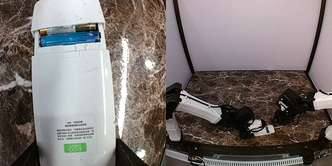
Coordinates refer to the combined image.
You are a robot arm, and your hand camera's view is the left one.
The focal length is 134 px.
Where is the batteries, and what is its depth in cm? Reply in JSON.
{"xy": [69, 39], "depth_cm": 9.2}
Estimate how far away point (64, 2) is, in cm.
9.6
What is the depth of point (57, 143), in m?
0.081
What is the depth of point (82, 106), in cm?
8.3
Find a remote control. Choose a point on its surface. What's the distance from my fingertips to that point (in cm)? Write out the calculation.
Where the fingertips would meet: at (77, 146), depth ≈ 9.2 cm
Remote control: at (71, 95), depth ≈ 8.5 cm
Ahead = object depth − fingertip depth = 8.5 − 9.2 = -0.7 cm
Right of the fingertips ≈ -0.4 cm
Down from the fingertips ≈ -4.2 cm
Straight-line distance = √(ahead² + right² + down²) = √((-0.7)² + (-0.4)² + (-4.2)²) = 4.3 cm
